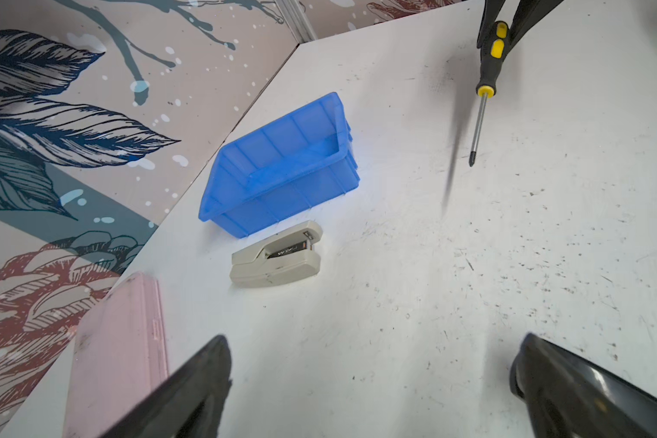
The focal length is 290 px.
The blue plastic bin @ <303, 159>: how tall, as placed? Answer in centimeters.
6.0 centimeters
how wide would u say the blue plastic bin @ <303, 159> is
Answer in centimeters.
20.4 centimeters
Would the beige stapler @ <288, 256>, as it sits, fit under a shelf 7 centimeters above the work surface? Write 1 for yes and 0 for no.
1
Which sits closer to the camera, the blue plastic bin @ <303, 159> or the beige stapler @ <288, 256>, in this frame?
the beige stapler
